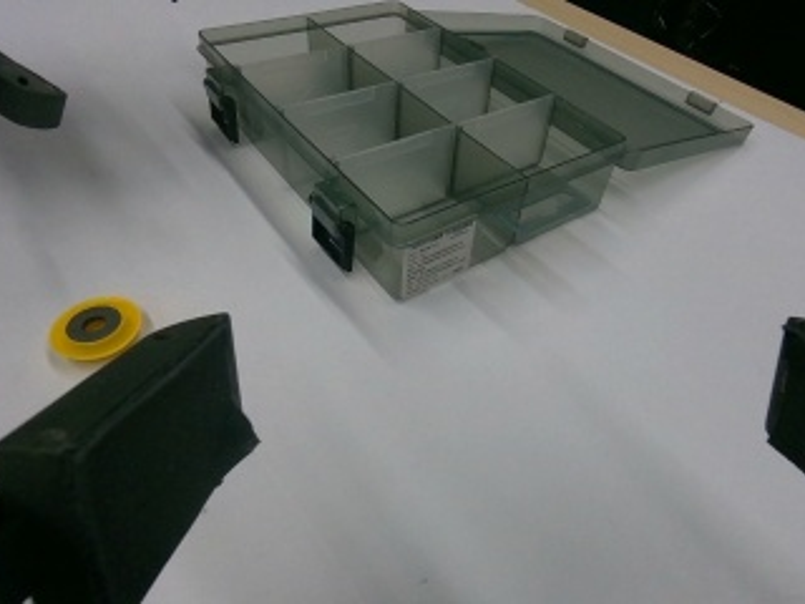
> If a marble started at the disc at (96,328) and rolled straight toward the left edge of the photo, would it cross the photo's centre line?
No
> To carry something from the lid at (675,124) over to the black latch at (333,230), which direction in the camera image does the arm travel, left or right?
Left
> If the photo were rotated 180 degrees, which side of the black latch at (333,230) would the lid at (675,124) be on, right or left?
Left
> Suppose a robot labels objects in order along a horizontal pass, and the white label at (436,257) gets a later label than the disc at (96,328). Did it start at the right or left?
Left
